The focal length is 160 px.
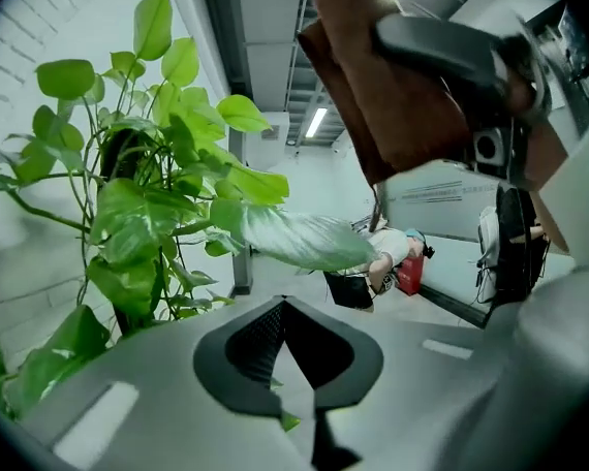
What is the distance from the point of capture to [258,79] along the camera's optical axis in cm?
145.4

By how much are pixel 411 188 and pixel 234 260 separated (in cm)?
288.8

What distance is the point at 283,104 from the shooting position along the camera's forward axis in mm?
2096

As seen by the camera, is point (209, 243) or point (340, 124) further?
point (340, 124)

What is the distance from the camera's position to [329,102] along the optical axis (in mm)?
2411

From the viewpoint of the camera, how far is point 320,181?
4.29 meters

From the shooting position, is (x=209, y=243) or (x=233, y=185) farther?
(x=209, y=243)

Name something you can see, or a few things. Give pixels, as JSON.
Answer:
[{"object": "cloth", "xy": [389, 84]}]

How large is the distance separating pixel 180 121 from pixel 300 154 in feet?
15.21

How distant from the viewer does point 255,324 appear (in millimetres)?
75

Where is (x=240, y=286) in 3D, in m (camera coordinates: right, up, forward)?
(-0.780, -0.758, 2.157)

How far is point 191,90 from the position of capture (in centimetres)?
20.9

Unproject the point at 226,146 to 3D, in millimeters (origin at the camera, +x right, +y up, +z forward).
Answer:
(-930, 1233, 1834)

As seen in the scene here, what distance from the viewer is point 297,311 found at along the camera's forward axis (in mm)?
91

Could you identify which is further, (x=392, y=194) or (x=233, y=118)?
(x=392, y=194)

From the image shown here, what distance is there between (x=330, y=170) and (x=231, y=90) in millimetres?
3262

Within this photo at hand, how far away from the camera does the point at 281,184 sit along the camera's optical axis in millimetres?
251

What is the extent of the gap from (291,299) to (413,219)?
2.80 meters
